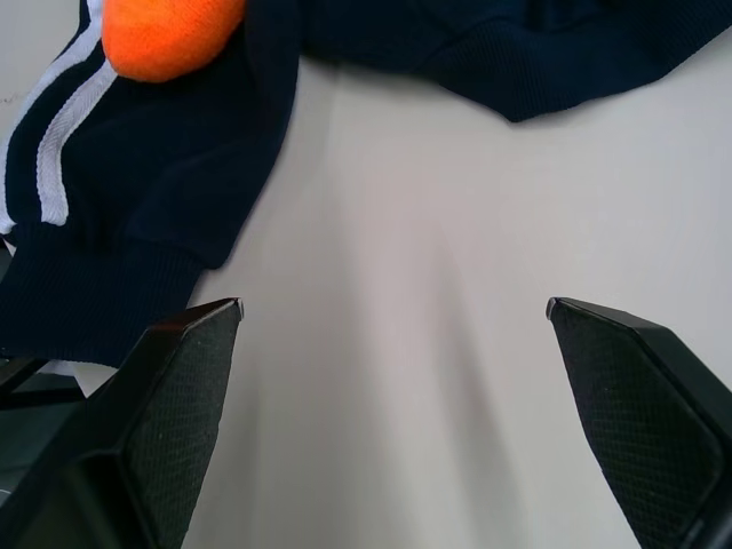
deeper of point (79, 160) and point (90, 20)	Point (90, 20)
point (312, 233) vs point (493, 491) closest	Point (493, 491)
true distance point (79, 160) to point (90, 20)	10.8 cm
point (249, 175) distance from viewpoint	18.8 cm
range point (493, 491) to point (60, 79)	25.0 cm
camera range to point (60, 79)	20.6 cm
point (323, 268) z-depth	18.6 cm
